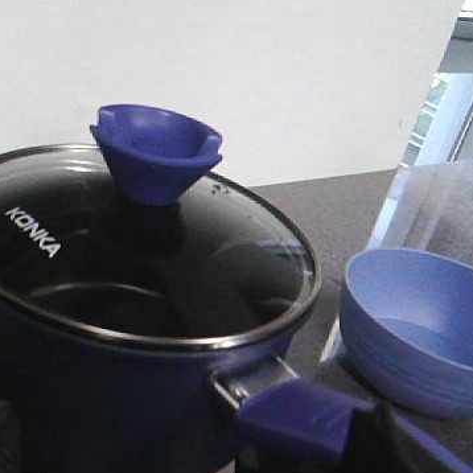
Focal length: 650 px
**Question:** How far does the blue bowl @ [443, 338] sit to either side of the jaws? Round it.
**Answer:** right 8 inches

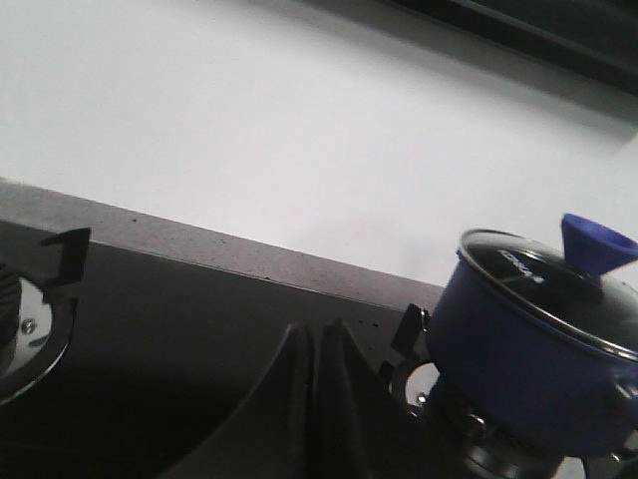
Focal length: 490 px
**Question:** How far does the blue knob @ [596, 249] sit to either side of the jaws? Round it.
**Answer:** right 7 inches

